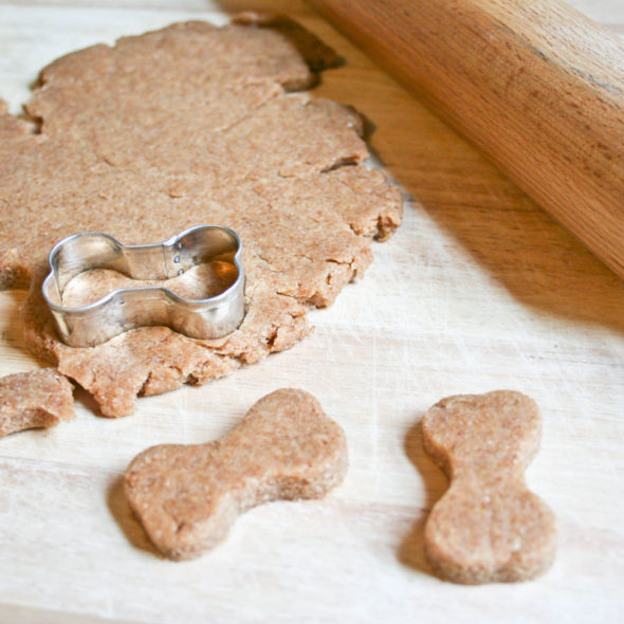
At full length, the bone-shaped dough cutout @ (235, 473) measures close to 0.058 metres.
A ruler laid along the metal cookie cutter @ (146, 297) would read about 0.059 metres.
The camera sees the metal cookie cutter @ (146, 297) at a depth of 0.341 metres.
